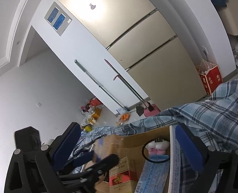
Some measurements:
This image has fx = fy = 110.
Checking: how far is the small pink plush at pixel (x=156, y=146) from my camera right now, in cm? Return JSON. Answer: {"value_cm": 17.1}
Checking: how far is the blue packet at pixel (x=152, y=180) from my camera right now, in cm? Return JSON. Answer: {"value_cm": 13.6}
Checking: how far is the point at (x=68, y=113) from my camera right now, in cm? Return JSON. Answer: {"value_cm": 277.2}
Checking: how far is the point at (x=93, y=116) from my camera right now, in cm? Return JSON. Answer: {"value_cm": 277.1}
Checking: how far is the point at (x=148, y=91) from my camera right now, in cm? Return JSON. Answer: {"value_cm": 106.3}
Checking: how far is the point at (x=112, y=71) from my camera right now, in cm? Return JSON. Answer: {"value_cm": 159.0}
